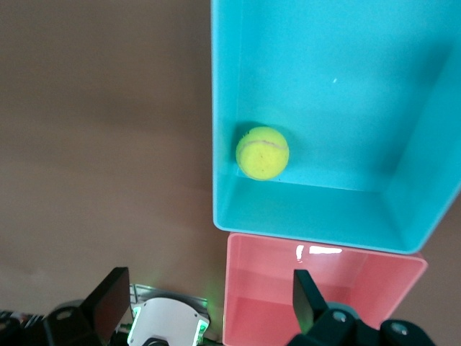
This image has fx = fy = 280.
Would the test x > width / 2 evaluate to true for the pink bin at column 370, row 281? Yes.
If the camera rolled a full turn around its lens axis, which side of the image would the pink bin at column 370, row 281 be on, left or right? Right.
